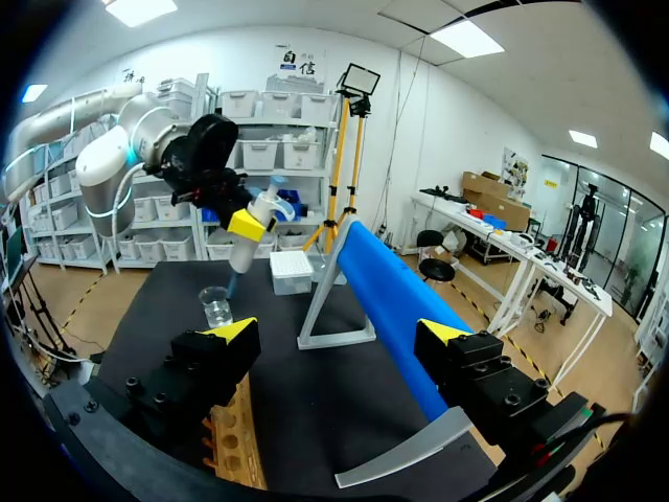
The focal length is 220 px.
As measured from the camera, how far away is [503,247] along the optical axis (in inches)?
51.76

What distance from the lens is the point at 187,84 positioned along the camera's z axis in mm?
1168

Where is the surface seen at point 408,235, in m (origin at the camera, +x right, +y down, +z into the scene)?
(0.930, -0.111, 2.871)

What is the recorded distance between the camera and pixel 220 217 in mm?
221

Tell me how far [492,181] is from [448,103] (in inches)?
52.11

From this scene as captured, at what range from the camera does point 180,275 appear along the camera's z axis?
55.9 centimetres

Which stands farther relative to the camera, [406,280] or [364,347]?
[364,347]

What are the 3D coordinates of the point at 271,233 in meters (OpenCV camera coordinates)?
(-0.651, -0.099, 2.056)

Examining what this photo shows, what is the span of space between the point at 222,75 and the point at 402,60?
81.91 inches

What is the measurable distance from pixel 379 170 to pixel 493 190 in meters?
1.91

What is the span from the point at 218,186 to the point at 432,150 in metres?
2.90

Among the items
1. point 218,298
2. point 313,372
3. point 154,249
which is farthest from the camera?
point 154,249

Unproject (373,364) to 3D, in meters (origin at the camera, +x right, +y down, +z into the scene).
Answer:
(0.068, 0.235, 0.382)

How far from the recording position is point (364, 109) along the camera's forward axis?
1624 millimetres

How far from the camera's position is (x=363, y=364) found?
38.1 centimetres

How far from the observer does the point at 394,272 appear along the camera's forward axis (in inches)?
8.02

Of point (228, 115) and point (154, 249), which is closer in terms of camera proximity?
point (228, 115)

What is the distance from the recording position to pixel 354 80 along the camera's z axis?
1.28 meters

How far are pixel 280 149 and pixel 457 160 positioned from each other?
2465 mm

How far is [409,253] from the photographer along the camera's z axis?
2.79m

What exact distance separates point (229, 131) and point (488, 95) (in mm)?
4022

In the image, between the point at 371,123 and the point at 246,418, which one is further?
the point at 371,123

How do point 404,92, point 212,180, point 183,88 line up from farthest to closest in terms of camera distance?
point 404,92 → point 183,88 → point 212,180
